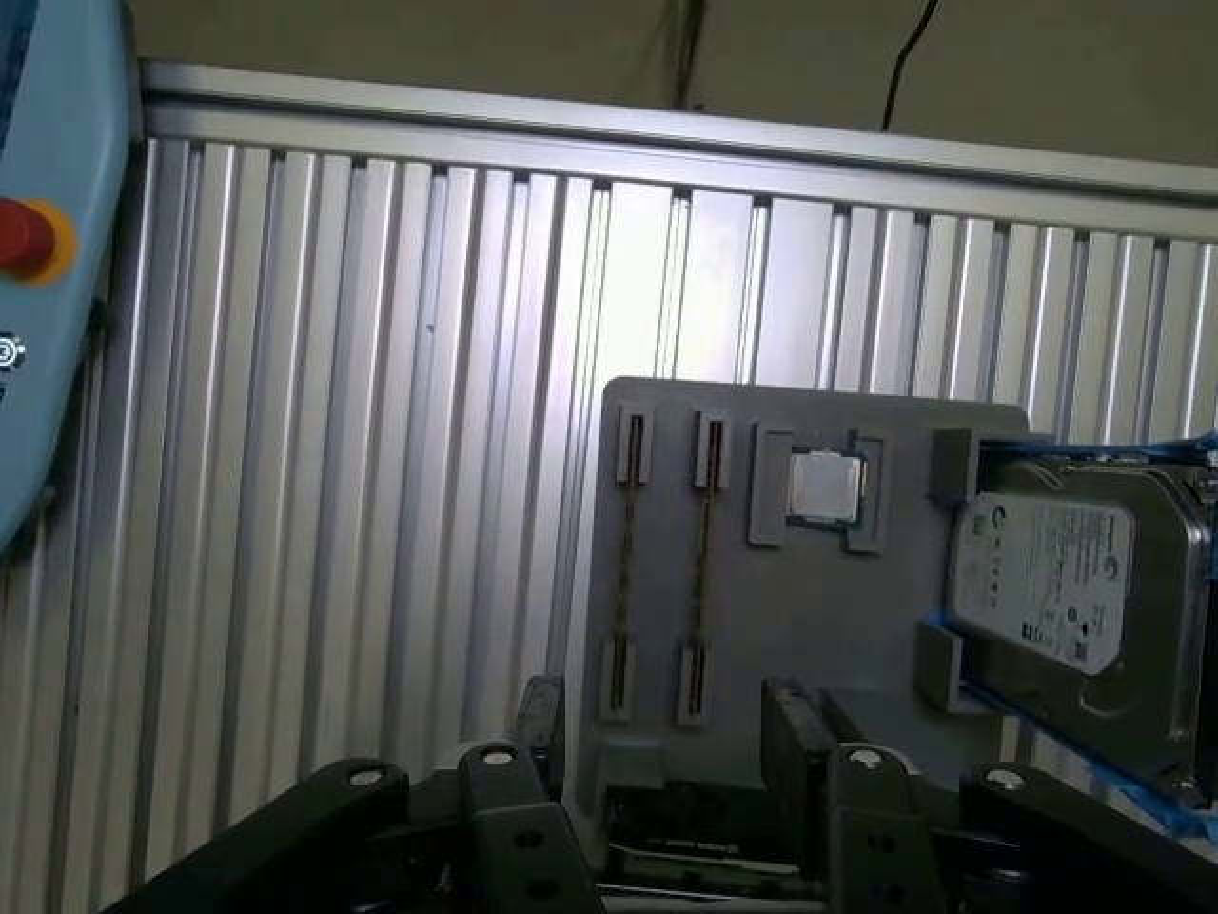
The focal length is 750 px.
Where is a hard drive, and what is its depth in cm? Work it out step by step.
Pixel: (1068, 572)
Edges: (1082, 454), (1082, 751)
Size in the image = 751 − 454 = 297 px
Physical size ≈ 10.4 cm
Distance = focal length × physical size / size in the image = 750 × 10.4 / 297 = 26.3 cm
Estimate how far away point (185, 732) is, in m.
0.368
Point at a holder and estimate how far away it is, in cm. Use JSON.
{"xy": [836, 608], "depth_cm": 36.2}
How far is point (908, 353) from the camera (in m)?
0.366
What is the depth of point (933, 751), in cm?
36.4
